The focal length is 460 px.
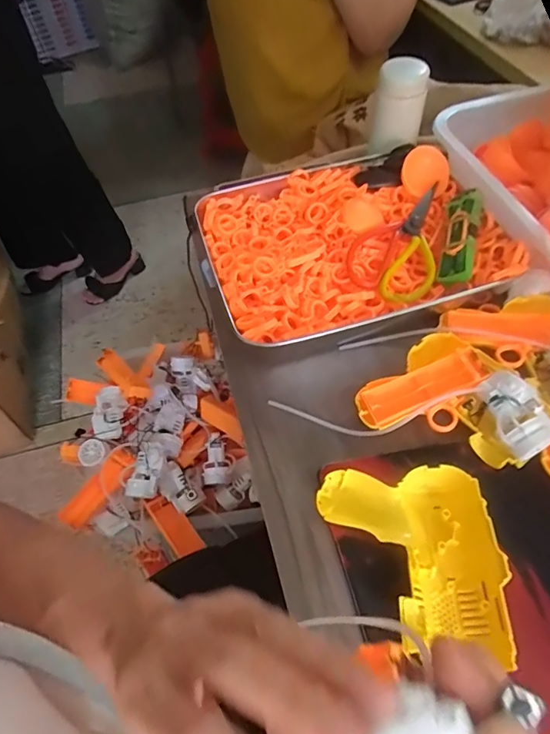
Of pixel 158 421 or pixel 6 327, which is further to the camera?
pixel 6 327

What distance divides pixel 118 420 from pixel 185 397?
0.323 feet

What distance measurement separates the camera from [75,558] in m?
0.29

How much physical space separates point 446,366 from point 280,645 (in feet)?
1.00

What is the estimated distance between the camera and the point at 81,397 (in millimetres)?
655

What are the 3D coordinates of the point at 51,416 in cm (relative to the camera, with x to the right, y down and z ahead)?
(-61.4, 13.5, 126.5)

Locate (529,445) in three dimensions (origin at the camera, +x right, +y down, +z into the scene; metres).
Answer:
(0.196, 0.060, 0.357)

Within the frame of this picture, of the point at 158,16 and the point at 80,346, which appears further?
the point at 158,16

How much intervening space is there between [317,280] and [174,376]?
315mm

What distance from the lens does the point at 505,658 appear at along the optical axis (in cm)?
28.7

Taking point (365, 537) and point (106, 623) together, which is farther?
point (365, 537)

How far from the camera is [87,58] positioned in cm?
223.6

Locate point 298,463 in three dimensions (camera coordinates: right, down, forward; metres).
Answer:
(0.020, 0.084, 0.404)

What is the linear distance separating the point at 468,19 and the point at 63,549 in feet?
4.05

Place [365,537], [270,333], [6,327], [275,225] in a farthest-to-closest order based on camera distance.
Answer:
[6,327] > [275,225] > [270,333] > [365,537]

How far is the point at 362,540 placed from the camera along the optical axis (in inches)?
14.13

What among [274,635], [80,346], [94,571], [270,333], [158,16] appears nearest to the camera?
[274,635]

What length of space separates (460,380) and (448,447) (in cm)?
5.9

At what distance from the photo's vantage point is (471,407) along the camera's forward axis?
393 millimetres

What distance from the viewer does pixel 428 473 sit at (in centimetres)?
36.4

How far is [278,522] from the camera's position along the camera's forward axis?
0.38 m

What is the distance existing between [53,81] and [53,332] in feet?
5.17

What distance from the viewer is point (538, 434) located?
356mm
